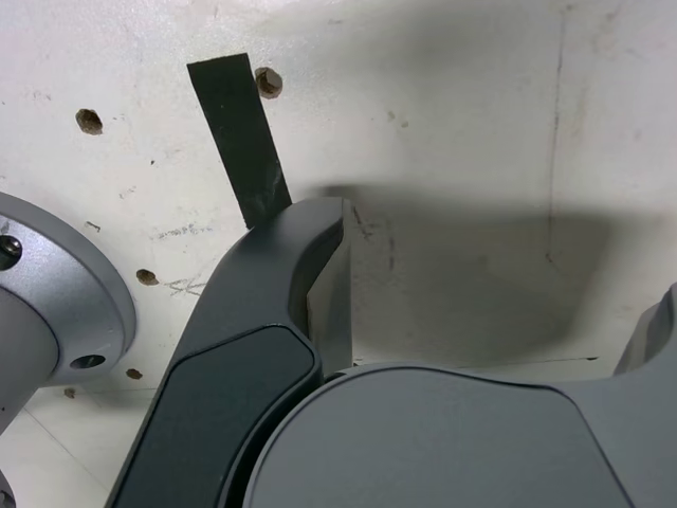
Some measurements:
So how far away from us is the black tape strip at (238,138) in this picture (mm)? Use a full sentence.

From where the picture was taken, the black tape strip at (238,138) is about 136 mm away.

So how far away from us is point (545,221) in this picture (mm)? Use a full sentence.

From where the picture was taken, point (545,221) is about 147 mm away.

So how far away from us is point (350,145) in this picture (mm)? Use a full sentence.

From where the picture was taken, point (350,145) is about 136 mm away.

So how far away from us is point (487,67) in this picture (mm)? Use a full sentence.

From where the picture was taken, point (487,67) is about 120 mm away.

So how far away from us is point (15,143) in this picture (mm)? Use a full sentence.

From where the picture was taken, point (15,143) is about 141 mm away.

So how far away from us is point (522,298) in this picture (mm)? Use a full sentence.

From where the picture was taken, point (522,298) is about 167 mm away.

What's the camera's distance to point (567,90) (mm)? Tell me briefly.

Measured from the camera, point (567,90) is 123 mm away.

